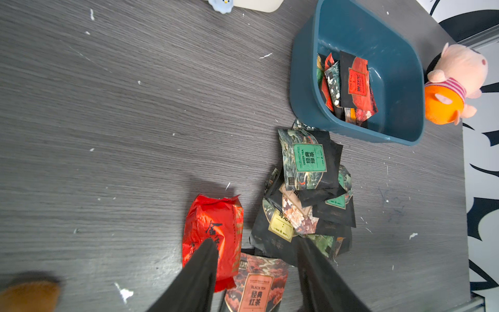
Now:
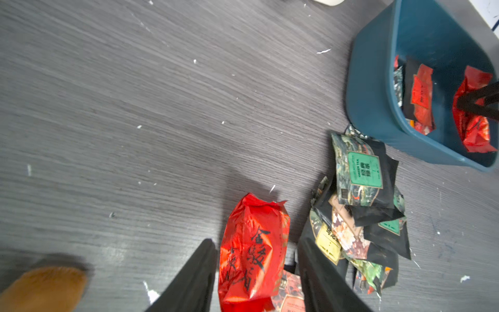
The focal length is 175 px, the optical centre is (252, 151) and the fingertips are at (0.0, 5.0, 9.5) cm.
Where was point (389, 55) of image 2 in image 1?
[312, 59]
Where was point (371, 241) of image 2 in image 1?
[319, 217]
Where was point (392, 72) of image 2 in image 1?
[319, 72]
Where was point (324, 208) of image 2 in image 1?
[275, 196]
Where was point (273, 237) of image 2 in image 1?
[225, 228]
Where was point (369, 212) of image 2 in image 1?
[316, 193]
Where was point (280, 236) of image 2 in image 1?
[233, 226]
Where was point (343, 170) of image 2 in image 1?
[289, 161]
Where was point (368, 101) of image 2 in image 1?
[303, 99]
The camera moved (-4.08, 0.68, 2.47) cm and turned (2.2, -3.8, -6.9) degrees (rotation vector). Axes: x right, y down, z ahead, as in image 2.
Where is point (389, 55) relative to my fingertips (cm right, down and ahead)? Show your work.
In image 1: (312, 59)
Lens distortion: small
Without the rotation = (312, 59) rotated by (-2.2, 3.8, 6.9) degrees = (334, 74)
Parallax in x = 334 − 389 = -55 px
Pixels from centre = 334 − 252 = 82 px
Depth = (focal length × move right − pixels from centre × move ahead) / parallax = (175 × (-4.08) − 82 × 2.47) / (-55) = (-714 − 202.54) / (-55) = -916.54 / (-55) = 16.7 cm
Right of the camera ≈ 13.0 cm
Down from the camera ≈ -8.6 cm
From the fingertips = (right, down, depth) − fingertips = (13.0, -8.6, 16.7) − (0.0, 5.0, 9.5) = (13.0, -13.6, 7.2) cm
Between the fingers? no
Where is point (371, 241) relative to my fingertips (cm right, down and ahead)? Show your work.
In image 1: (319, 217)
Lens distortion: small
Without the rotation = (319, 217) rotated by (-2.2, 3.8, 6.9) degrees = (325, 235)
Parallax in x = 325 − 371 = -46 px
Pixels from centre = 325 − 252 = 73 px
Depth = (focal length × move right − pixels from centre × move ahead) / parallax = (175 × (-4.08) − 73 × 2.47) / (-46) = (-714 − 180.31) / (-46) = -894.31 / (-46) = 19.4 cm
Right of the camera ≈ 13.1 cm
Down from the camera ≈ 9.4 cm
From the fingertips = (right, down, depth) − fingertips = (13.1, 9.4, 19.4) − (0.0, 5.0, 9.5) = (13.1, 4.4, 9.9) cm
Between the fingers? no
